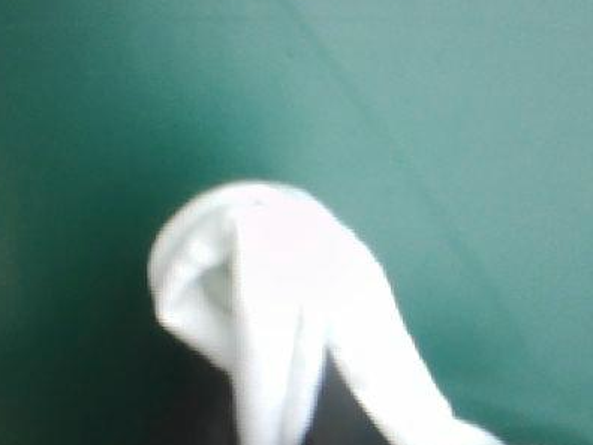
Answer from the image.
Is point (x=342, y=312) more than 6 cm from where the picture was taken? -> yes
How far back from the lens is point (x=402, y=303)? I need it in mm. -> 130 mm
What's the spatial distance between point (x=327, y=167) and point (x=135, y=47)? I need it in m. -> 0.037 m
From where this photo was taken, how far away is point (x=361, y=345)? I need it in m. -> 0.121 m
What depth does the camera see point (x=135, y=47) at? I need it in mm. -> 119 mm
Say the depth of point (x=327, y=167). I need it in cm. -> 12.5 cm
